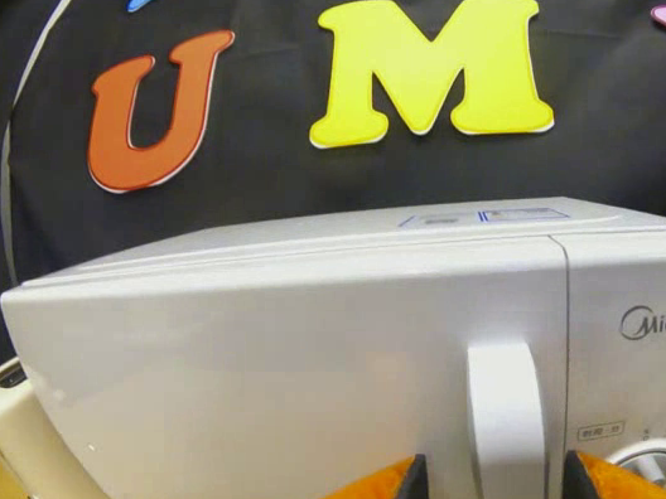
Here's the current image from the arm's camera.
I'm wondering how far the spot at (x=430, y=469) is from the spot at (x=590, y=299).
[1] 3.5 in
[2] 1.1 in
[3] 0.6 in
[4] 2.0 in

[1] 3.5 in

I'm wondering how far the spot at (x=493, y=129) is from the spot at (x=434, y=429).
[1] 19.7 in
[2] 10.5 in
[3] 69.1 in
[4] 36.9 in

[1] 19.7 in

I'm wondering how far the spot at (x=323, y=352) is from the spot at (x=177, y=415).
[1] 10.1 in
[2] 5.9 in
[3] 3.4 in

[3] 3.4 in

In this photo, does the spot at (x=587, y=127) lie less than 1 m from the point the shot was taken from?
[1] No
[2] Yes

[2] Yes

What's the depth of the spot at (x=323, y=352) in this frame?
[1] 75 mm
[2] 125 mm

[2] 125 mm

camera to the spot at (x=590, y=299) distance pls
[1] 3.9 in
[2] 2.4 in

[1] 3.9 in

